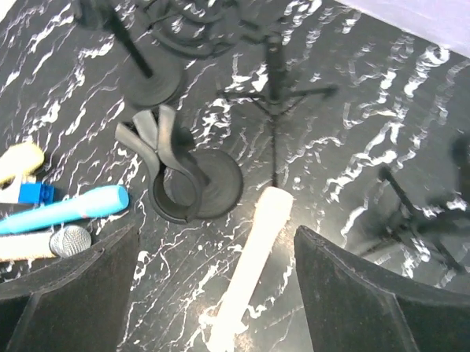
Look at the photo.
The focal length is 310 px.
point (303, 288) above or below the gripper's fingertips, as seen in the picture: Below
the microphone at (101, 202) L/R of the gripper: Left
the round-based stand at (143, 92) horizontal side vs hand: Left
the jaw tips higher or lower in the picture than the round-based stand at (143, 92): Lower
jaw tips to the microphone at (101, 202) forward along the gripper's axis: 20 cm
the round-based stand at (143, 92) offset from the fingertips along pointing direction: 37 cm
